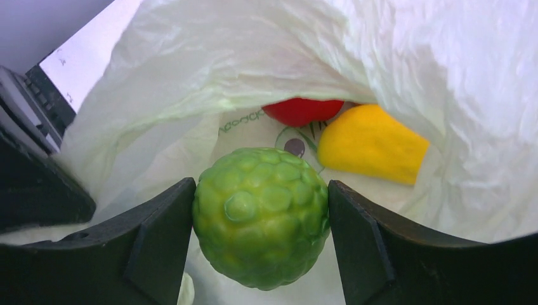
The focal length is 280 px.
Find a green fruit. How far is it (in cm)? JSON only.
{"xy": [260, 206], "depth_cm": 11.3}
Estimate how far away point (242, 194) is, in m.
0.115
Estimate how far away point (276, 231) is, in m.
0.111
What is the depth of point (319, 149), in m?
0.249
